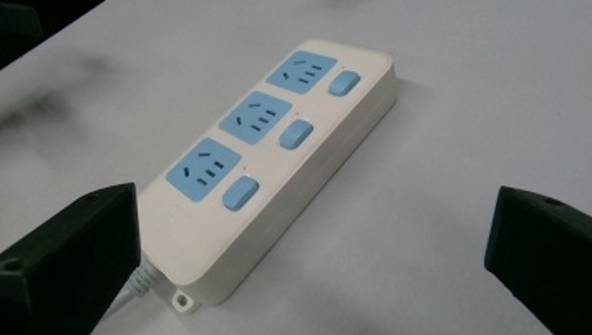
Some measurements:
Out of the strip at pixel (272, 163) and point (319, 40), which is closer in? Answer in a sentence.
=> Of the strip at pixel (272, 163) and point (319, 40), the lower depth value goes to the strip at pixel (272, 163).
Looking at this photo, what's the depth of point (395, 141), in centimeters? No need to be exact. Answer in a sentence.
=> From the lens, point (395, 141) is about 20 centimeters away.
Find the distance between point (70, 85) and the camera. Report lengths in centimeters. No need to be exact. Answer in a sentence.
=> Looking through the camera, point (70, 85) is about 39 centimeters away.
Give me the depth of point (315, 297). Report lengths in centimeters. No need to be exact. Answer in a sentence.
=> The distance from the camera to point (315, 297) is 16 centimeters.
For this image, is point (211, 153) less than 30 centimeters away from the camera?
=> yes
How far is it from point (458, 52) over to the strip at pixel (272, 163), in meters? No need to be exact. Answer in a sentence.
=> The distance separating point (458, 52) and the strip at pixel (272, 163) is roughly 0.14 meters.
